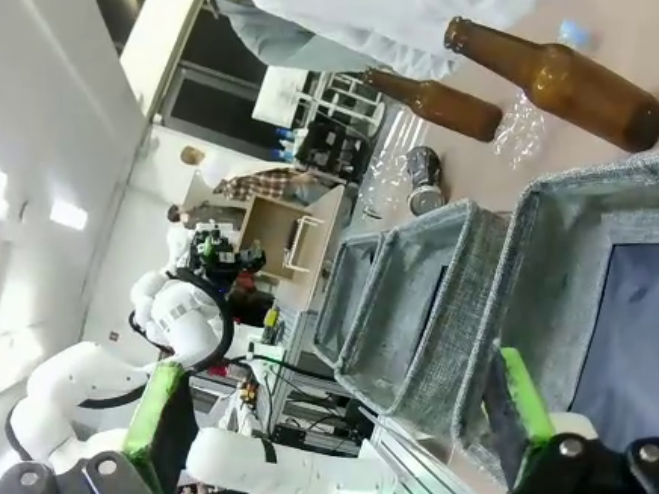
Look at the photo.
Camera-to-surface at (x=617, y=322) range in millimetres? Answer in a sentence.
That's 374 mm.
How far is the surface at (x=617, y=322) to the surface at (x=74, y=83) in millimetres? Tell me briefly.
roughly 3816 mm
What is the distance between the camera and the surface at (x=446, y=174) in millimetres? Answer in a sentence.
The camera is 846 mm from the surface at (x=446, y=174).
Which of the two, the surface at (x=413, y=162) or the surface at (x=30, y=21), is further from the camera? Answer in a sentence.
That would be the surface at (x=30, y=21).
How much farther from the camera is the surface at (x=18, y=98) than the surface at (x=603, y=213) in millimetres? Answer in a sentence.
The surface at (x=18, y=98) sits 2297 mm further back.
Guess how far the surface at (x=74, y=83) is from the lens. (in millimetres) Answer in a sentence.
The surface at (x=74, y=83) sits about 3411 mm away.
I need the actual distance from the surface at (x=413, y=162) to the surface at (x=446, y=174), not the on-screen one. (in millimetres) Tell me briefly.
65 mm
